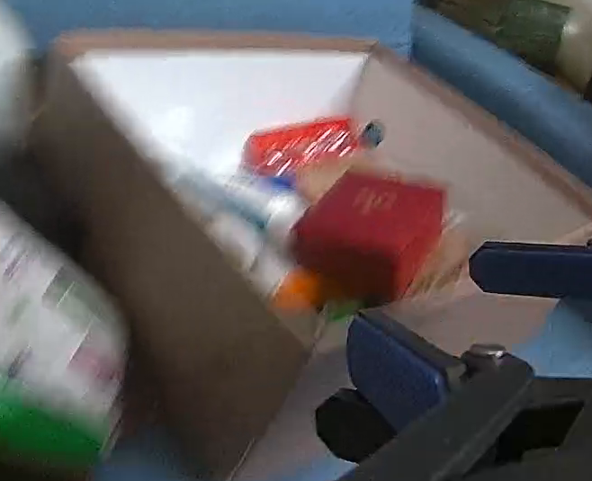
> What depth does the camera see the point at [180, 460] at in mm?
315
> Which has the larger depth value, the point at [577, 347] or the point at [85, 37]?
point at [577, 347]
> Please determine whether the point at [407, 120] is closer to the camera than the point at [121, 74].
No.
> Distance between the point at [210, 53] and the point at [407, 120] please
Give it in mm.
185
> I'm trying to tell which is farther from the camera, the point at [210, 53] or the point at [240, 455].
point at [210, 53]
> How long would a straight line from the point at [577, 347] to the point at [121, 74] be in mm?
413
